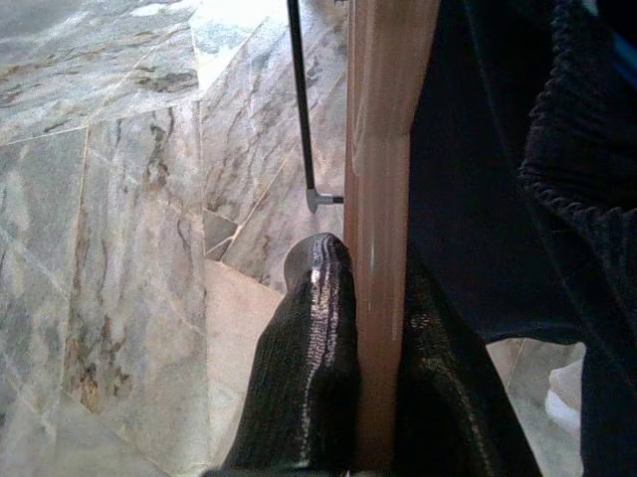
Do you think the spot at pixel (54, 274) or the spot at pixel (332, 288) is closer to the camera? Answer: spot at pixel (332, 288)
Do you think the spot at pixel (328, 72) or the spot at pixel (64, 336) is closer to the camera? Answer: spot at pixel (64, 336)
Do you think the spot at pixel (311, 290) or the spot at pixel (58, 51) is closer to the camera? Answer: spot at pixel (311, 290)
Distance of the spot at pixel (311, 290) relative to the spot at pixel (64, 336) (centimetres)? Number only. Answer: 96.2
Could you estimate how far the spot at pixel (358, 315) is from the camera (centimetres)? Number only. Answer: 6.1
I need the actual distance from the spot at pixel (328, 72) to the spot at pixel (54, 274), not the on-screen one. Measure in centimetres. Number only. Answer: 80.4
